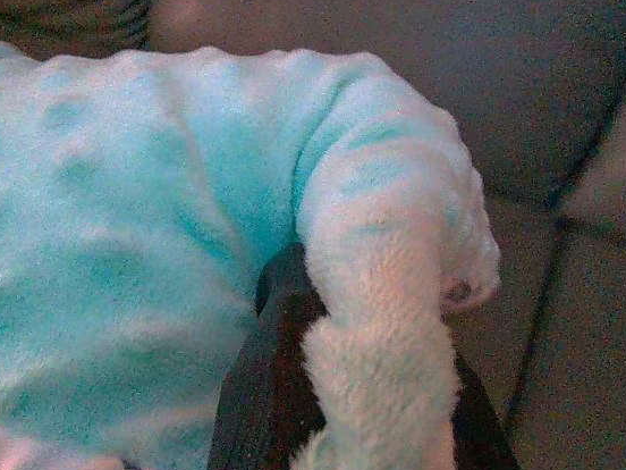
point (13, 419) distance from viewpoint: 0.080 m
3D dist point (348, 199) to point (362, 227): 0.009 m
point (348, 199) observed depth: 0.074 m
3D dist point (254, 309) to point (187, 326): 0.014 m
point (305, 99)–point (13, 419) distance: 0.091 m
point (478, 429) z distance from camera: 0.063 m
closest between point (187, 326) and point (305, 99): point (187, 326)
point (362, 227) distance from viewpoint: 0.066 m
